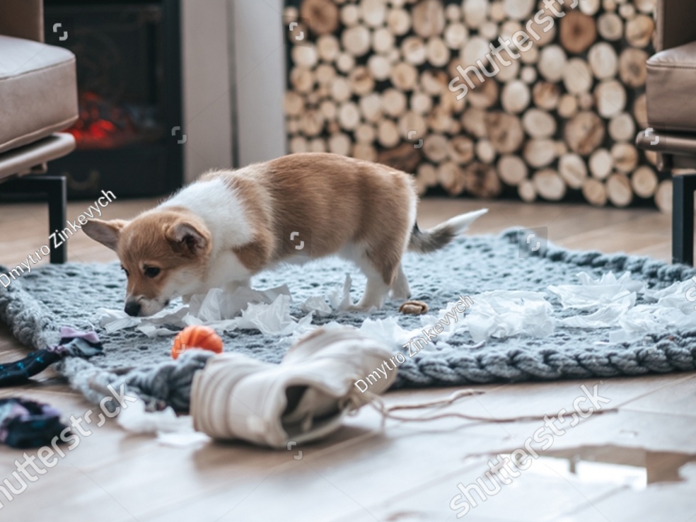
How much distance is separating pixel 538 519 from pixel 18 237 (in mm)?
2255

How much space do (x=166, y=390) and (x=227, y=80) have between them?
249 cm

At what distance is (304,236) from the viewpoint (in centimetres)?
221

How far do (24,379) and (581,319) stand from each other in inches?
37.1

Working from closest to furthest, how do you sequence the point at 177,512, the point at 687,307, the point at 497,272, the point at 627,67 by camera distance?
1. the point at 177,512
2. the point at 687,307
3. the point at 497,272
4. the point at 627,67

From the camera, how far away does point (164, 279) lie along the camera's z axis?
2.08 metres

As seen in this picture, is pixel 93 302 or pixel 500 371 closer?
pixel 500 371

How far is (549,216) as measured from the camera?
11.5 feet

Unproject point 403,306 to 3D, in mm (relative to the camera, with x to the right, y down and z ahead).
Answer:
(103, 85, 2275)

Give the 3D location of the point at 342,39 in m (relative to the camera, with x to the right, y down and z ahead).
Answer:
(-0.02, -0.70, 3.90)

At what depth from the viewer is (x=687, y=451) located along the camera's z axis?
5.02 ft

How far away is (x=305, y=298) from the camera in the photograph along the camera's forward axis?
2.44m

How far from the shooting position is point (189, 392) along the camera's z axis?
1.69 m

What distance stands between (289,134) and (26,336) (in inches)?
79.2

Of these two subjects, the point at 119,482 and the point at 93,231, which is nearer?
the point at 119,482

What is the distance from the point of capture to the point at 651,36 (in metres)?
3.44

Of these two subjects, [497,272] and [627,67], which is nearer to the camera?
[497,272]

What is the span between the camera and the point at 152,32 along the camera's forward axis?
13.0 ft

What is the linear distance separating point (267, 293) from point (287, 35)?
1870 mm

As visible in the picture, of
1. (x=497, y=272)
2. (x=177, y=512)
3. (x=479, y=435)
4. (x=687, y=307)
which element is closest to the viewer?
(x=177, y=512)

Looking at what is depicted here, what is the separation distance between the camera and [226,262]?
2137 mm

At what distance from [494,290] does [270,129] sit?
1.82 meters

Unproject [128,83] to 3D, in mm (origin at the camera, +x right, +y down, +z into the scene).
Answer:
(-720, -584, 3983)
